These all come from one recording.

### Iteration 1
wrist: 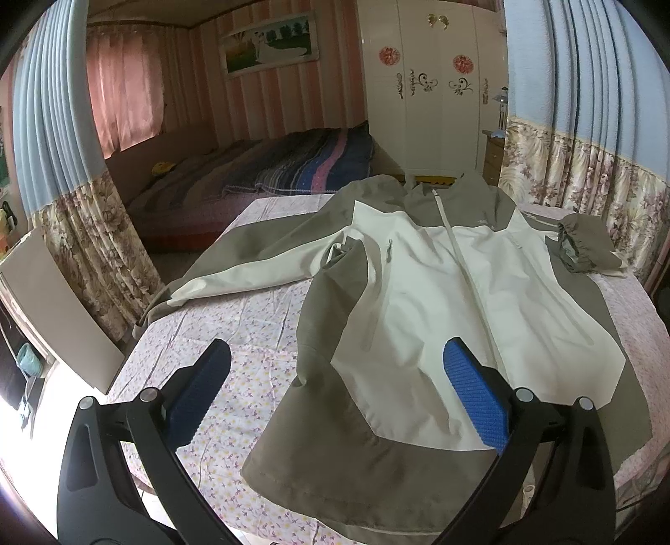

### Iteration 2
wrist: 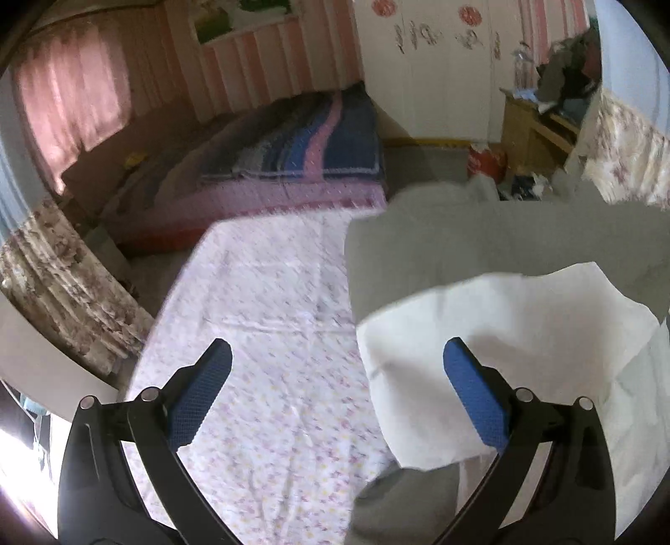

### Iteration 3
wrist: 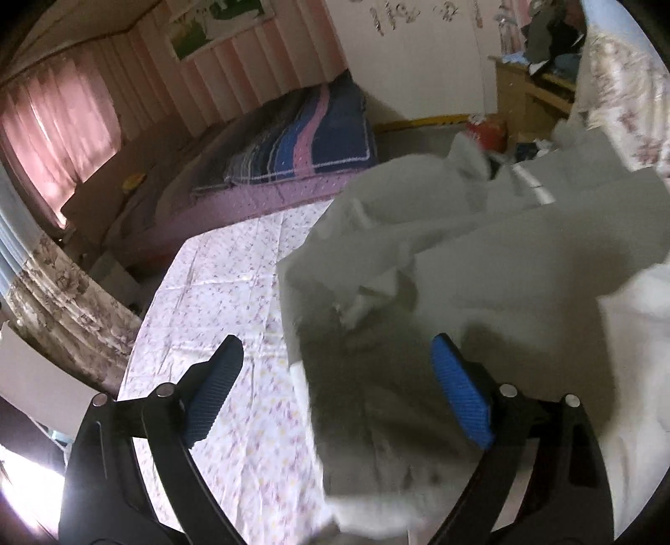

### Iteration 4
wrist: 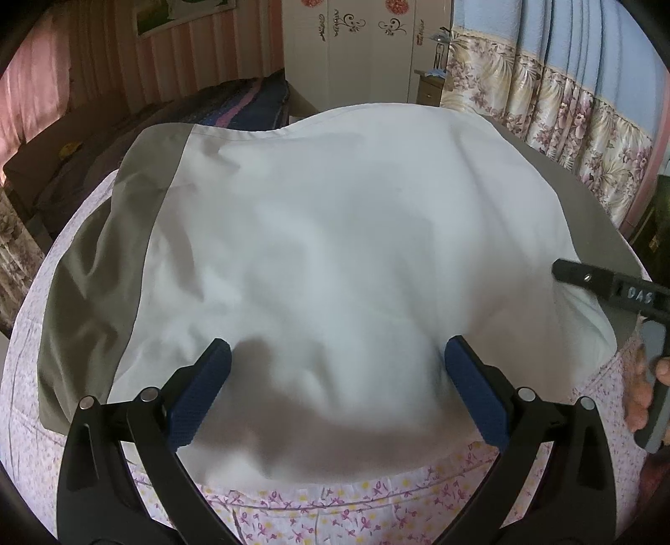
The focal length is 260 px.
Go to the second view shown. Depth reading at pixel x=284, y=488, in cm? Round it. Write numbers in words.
fourteen centimetres
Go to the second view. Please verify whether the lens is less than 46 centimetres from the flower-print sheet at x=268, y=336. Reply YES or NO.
YES
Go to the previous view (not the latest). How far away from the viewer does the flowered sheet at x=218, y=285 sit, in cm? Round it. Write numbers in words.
twenty-eight centimetres
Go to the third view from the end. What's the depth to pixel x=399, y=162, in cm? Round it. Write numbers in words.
one hundred ninety-eight centimetres
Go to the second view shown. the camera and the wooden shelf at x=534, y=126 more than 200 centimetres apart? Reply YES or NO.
NO
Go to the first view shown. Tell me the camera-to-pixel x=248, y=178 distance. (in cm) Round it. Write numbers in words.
one hundred fifty-four centimetres
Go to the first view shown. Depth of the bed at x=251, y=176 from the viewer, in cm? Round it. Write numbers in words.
one hundred fifty-five centimetres
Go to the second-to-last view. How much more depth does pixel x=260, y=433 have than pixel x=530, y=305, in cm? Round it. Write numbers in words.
four centimetres
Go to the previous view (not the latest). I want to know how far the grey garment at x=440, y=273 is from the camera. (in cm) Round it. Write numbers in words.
fourteen centimetres
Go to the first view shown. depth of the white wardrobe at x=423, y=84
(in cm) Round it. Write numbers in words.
one hundred ninety-seven centimetres
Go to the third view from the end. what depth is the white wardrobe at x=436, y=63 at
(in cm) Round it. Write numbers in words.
one hundred fifty-eight centimetres
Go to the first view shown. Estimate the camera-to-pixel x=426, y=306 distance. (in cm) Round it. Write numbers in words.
thirty centimetres
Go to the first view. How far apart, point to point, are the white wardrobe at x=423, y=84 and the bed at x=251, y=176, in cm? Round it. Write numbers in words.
one hundred ninety-two centimetres
